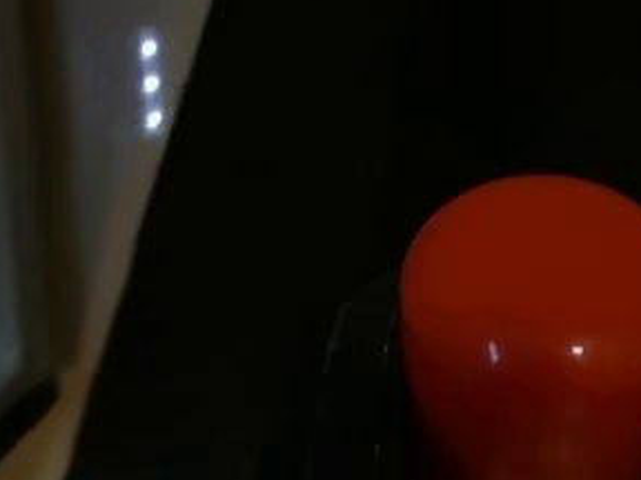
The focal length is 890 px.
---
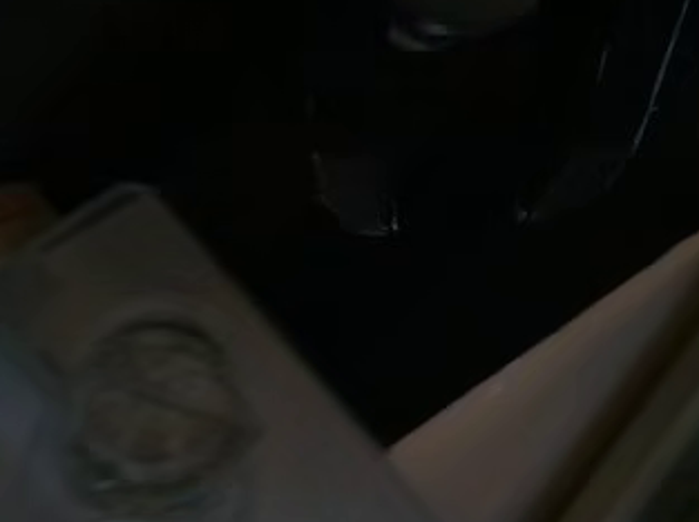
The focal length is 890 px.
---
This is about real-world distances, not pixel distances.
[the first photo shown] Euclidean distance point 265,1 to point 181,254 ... 0.177 m
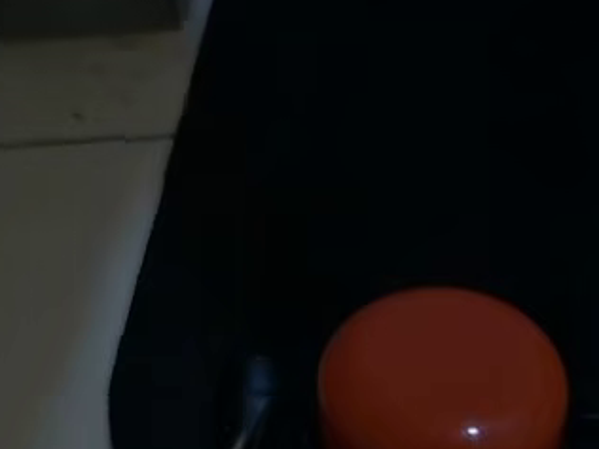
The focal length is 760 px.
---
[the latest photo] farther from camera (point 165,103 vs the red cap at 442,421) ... point 165,103
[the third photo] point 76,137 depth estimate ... 0.596 m
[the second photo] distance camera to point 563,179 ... 0.101 m
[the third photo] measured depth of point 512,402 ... 0.068 m
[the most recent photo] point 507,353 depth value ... 0.073 m
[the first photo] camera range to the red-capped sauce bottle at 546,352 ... 0.065 m
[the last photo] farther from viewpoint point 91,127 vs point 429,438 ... point 91,127
